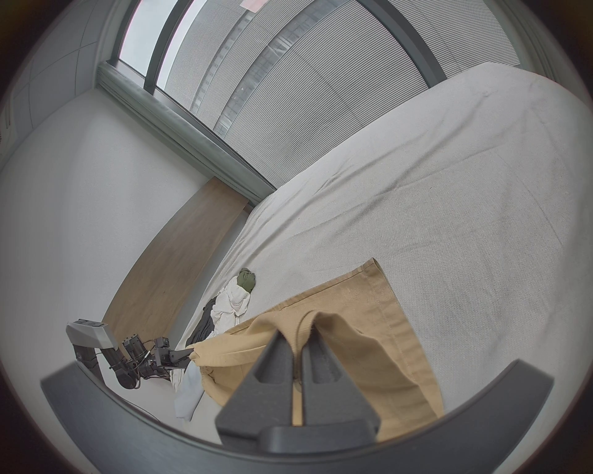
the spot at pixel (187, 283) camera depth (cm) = 88.1
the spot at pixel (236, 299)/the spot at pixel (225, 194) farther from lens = spot at pixel (225, 194)
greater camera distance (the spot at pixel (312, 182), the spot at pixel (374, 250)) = spot at pixel (312, 182)
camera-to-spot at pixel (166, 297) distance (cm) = 77.0
